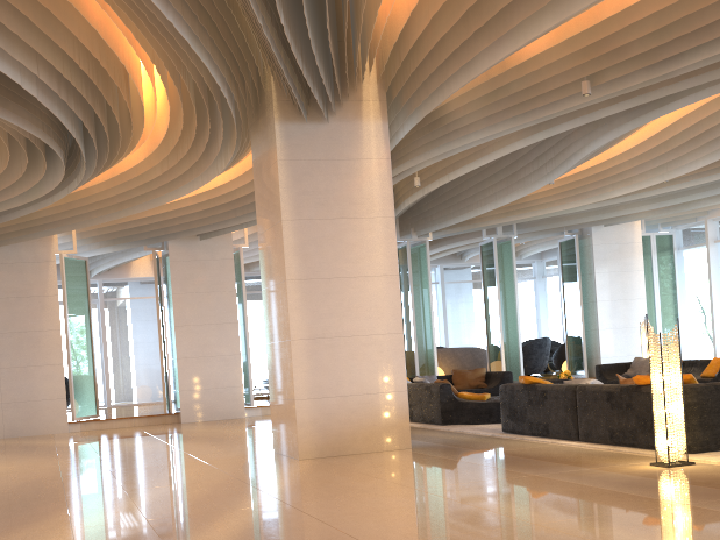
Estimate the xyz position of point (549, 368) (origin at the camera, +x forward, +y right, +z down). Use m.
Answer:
(27.92, 5.17, 2.68)

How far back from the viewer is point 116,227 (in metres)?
19.8

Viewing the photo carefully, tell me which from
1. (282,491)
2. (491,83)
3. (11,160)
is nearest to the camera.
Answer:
(282,491)

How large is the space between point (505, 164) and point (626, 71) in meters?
6.11

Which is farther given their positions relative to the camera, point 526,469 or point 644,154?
point 644,154

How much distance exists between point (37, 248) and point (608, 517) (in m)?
15.8

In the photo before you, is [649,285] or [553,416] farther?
[649,285]

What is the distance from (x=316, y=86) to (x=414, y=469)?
3.81m

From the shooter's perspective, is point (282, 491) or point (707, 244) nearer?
point (282, 491)

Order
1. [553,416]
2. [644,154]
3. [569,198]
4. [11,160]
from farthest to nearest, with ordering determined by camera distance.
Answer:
[569,198] > [644,154] > [11,160] > [553,416]

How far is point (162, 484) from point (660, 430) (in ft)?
14.4

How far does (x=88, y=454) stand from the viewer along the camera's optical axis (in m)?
13.5

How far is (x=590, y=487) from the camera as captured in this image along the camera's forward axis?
23.2 feet

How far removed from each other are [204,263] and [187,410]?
2.86 metres

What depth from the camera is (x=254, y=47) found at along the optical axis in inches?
396

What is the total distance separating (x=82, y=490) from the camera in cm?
924

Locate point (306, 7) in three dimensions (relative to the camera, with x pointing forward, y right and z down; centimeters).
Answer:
(816, -41, -201)

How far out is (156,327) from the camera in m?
27.4

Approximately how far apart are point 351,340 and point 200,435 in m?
5.62

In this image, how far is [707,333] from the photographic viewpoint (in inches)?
912

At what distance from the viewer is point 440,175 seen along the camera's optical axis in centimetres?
1545

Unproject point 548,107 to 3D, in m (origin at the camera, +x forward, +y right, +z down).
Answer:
(11.38, 2.05, -1.75)

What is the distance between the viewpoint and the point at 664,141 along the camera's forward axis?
51.2 feet
